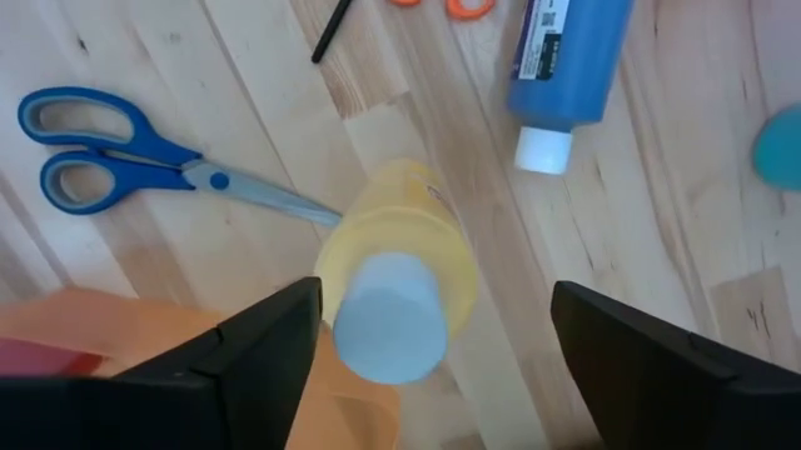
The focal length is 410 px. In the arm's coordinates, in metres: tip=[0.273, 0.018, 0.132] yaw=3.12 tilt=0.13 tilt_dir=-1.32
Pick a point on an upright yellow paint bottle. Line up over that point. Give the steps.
Upright yellow paint bottle: pixel (394, 281)
Where the gripper would land: (441, 297)
Error right in the picture ≈ -0.012 m
Error up in the picture ≈ 0.008 m
Picture right, in the arm's axes = (cos(yaw), sin(yaw)) = (cos(3.12), sin(3.12)) = (-1.000, 0.022)
Picture up, in the arm's axes = (-sin(yaw), cos(yaw)) = (-0.022, -1.000)
Move = error right * picture right + error up * picture up = -0.012 * (-1.000, 0.022) + 0.008 * (-0.022, -1.000) = (0.012, -0.008) m
Target = tip + move = (0.273, 0.018) + (0.012, -0.008) = (0.285, 0.010) m
Length of the move = sqrt(0.012^2 + (-0.008)^2) = 0.014 m
Lined up before the move (within 0.02 m)? 0.014 < 0.02, so yes
